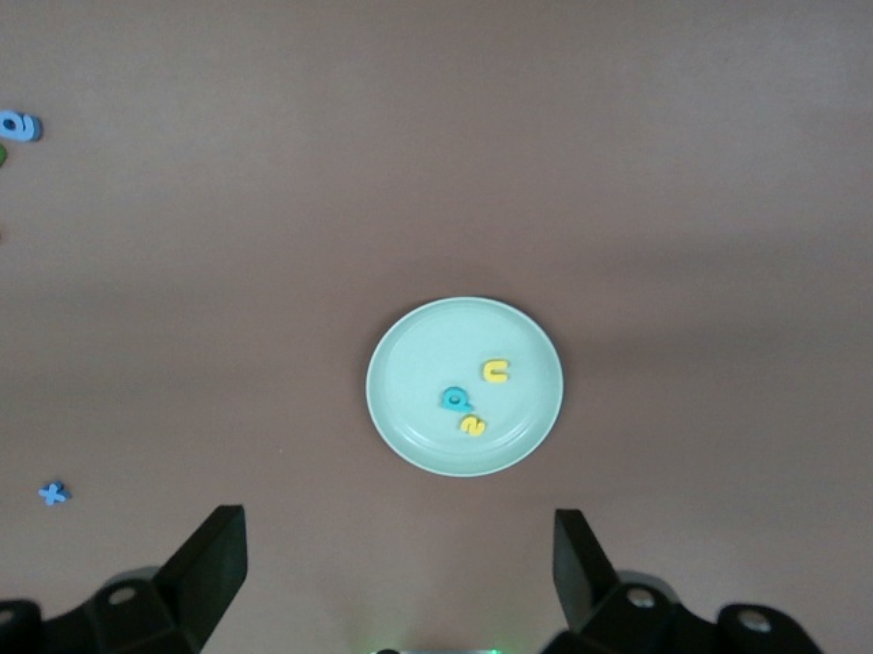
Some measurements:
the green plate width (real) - 0.197 m
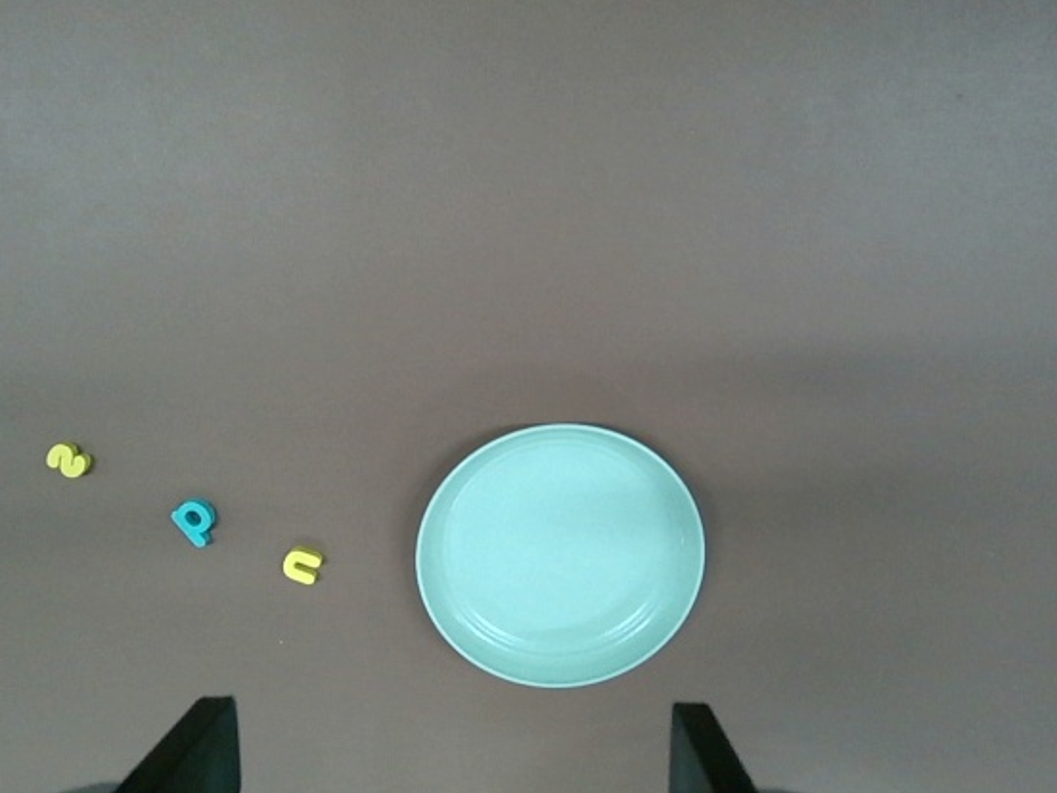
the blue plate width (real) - 0.197 m
